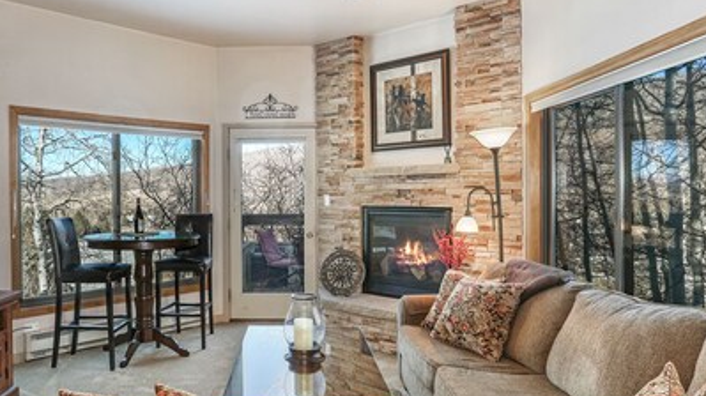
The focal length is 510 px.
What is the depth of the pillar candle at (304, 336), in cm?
243.0
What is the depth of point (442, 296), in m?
2.967
